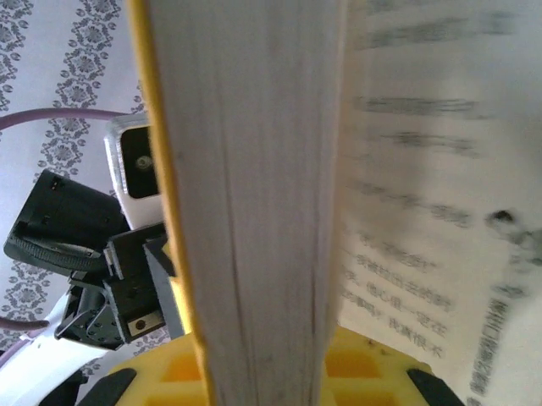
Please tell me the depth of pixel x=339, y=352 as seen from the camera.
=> 7 centimetres
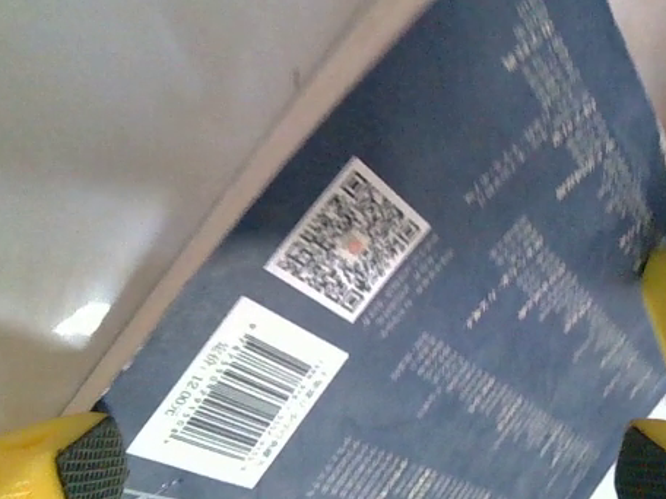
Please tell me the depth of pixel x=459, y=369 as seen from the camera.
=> 14 centimetres
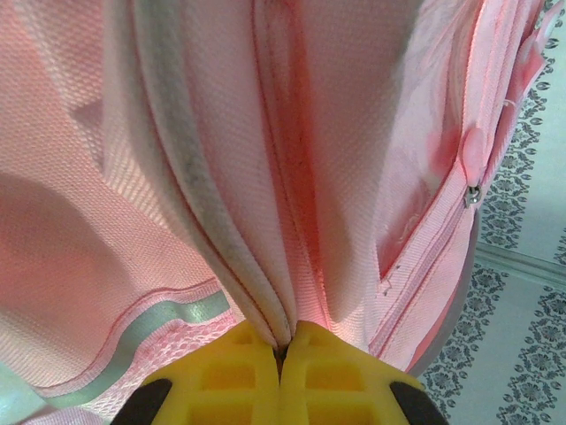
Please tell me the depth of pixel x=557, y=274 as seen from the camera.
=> 69 centimetres
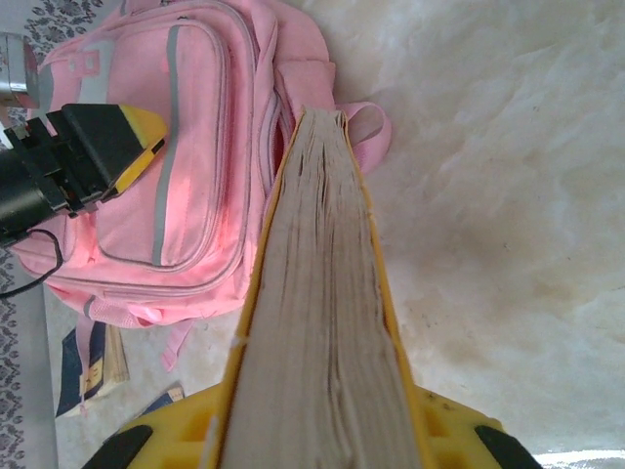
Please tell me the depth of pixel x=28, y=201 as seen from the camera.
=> 26 centimetres
